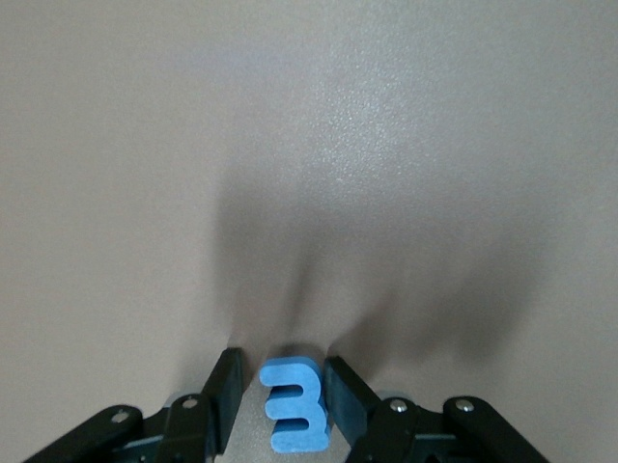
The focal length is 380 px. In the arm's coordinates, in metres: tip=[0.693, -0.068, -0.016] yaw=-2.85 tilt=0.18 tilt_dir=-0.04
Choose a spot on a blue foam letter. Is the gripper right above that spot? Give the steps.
Blue foam letter: pixel (294, 402)
Where the gripper would land: (286, 368)
Offset right in the picture ≈ 0.009 m
Offset up in the picture ≈ -0.003 m
Picture right, in the arm's axes = (cos(yaw), sin(yaw)) = (cos(-2.85), sin(-2.85)) = (-0.958, -0.287)
Picture up, in the arm's axes = (-sin(yaw), cos(yaw)) = (0.287, -0.958)
Move = offset right * picture right + offset up * picture up = 0.009 * (-0.958, -0.287) + (-0.003) * (0.287, -0.958) = (-0.009, 0.000) m
Target = tip + move = (0.693, -0.068) + (-0.009, 0.000) = (0.684, -0.068) m
Distance to move = sqrt((-0.009)^2 + 0.000^2) = 0.009 m
Lined up (within 0.02 m)? 0.009 < 0.02, so yes
